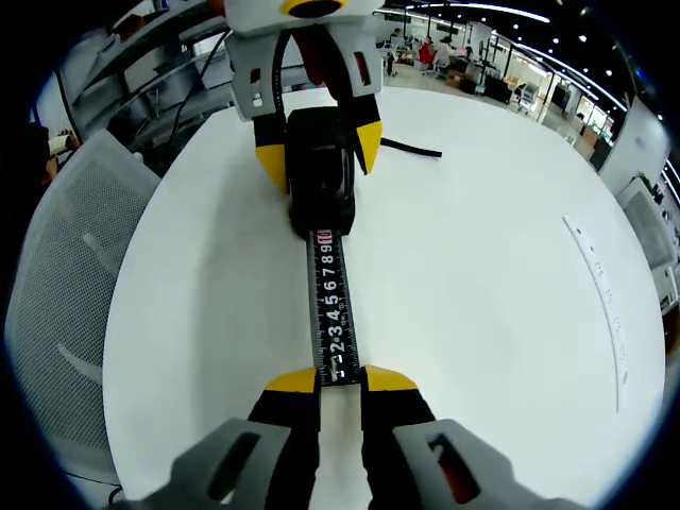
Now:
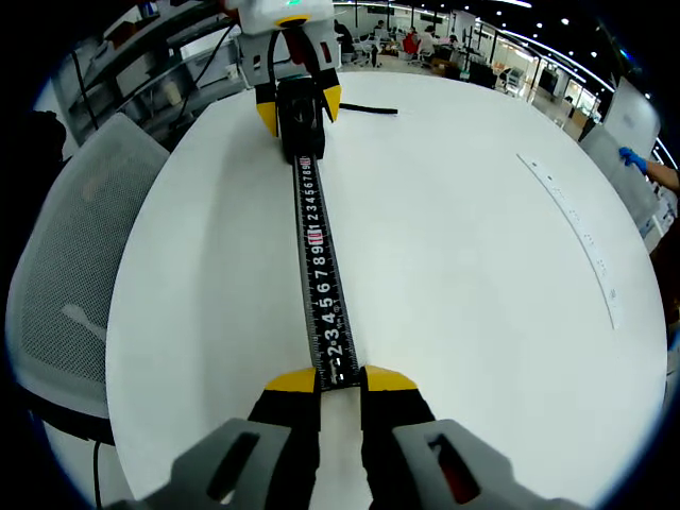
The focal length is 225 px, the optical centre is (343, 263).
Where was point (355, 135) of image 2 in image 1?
[390, 192]
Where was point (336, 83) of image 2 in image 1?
[375, 118]
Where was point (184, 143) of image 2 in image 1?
[175, 169]
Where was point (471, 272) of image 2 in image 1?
[508, 407]
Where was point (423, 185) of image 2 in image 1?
[476, 288]
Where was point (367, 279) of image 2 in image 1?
hidden
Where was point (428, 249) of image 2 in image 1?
[473, 388]
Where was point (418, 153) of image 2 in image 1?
[469, 229]
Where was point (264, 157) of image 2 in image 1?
[268, 218]
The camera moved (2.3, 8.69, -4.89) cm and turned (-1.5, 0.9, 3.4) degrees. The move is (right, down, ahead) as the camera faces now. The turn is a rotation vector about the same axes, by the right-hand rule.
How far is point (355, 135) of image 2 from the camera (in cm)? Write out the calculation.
Match in image 1: (390, 192)
Lens distortion: too large to triangulate
Estimated depth ≈ 25.4 cm
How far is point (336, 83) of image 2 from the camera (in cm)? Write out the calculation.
Match in image 1: (375, 118)
Lens distortion: too large to triangulate
Estimated depth ≈ 19.0 cm
